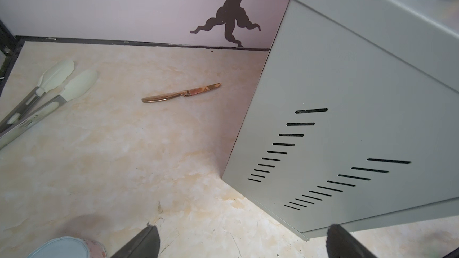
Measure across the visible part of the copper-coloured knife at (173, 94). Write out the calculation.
True size: about 20.4 cm
Edges: (142, 101), (219, 86)
Apparent size = sqrt((219 - 142)^2 + (101 - 86)^2) = 78 px
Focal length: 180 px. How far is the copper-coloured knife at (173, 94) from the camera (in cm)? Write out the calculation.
Depth = focal length * true size / apparent size = 180 * 20.4 / 78 = 47.1 cm
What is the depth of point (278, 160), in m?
0.236
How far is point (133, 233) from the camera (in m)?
0.302
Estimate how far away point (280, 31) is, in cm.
13.1
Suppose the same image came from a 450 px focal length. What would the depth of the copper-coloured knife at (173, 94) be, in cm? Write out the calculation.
Depth = focal length * true size / apparent size = 450 * 20.4 / 78 = 117.7 cm
